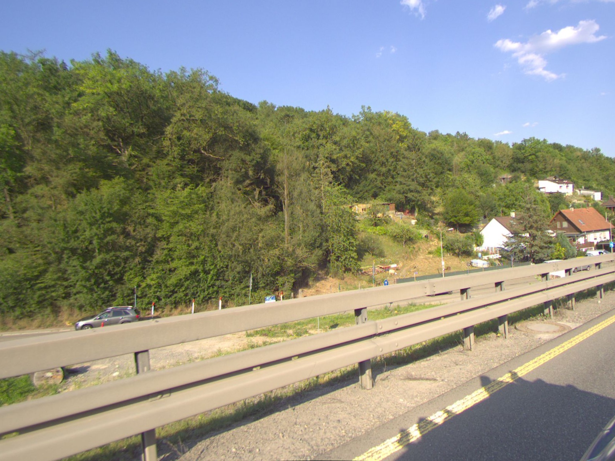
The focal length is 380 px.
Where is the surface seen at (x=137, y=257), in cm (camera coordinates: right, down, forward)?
(-1501, 233, 3446)

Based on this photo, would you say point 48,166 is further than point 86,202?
Yes

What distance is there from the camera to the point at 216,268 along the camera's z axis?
37.0m

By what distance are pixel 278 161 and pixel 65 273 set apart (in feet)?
96.2

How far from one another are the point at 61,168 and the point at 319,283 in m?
28.9

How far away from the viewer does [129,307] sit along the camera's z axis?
104 feet

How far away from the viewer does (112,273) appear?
36441 millimetres

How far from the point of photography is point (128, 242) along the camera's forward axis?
34.5 m

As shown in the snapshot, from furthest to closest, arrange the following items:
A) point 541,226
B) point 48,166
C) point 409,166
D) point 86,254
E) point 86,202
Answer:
1. point 409,166
2. point 541,226
3. point 86,254
4. point 48,166
5. point 86,202

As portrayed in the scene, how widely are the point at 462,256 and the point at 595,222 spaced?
112ft

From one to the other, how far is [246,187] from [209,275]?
16140 millimetres

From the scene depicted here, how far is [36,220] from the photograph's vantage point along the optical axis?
36.4 metres

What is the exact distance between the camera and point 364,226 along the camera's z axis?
66874mm

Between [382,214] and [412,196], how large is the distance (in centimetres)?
708

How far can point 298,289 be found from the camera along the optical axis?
44.4 m

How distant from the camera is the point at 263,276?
44.6 m

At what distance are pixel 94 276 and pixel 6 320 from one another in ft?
23.2

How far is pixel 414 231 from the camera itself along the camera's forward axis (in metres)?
65.9

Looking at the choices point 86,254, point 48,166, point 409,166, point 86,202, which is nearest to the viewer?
point 86,202

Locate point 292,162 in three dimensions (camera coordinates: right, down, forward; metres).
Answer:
(-2.04, -9.01, 52.34)

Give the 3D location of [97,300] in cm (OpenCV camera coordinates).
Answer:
(-1838, 594, 3428)

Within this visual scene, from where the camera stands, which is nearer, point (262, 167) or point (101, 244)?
point (101, 244)

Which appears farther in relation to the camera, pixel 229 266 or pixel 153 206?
pixel 153 206
